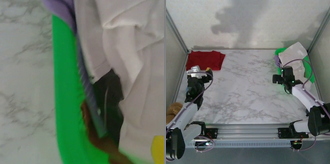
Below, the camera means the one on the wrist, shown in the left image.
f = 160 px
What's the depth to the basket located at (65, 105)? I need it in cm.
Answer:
~12.0 centimetres
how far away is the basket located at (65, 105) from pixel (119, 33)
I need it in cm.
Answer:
~7.8 centimetres
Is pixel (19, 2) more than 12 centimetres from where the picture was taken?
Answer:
yep
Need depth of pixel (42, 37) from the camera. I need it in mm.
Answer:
~248 millimetres
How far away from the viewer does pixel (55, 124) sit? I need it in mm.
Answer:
~204 millimetres
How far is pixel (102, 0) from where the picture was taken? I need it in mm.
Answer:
~135 millimetres
